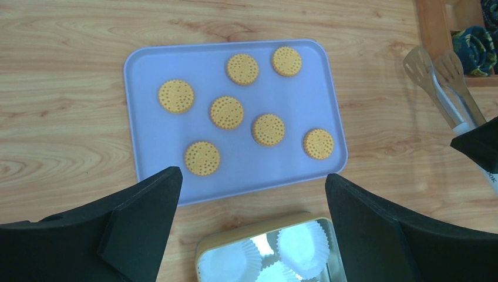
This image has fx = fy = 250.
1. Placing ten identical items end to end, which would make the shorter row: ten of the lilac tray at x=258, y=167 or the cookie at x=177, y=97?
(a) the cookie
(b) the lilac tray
(a)
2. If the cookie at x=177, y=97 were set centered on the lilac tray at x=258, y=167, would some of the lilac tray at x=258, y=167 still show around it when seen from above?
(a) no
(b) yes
(b)
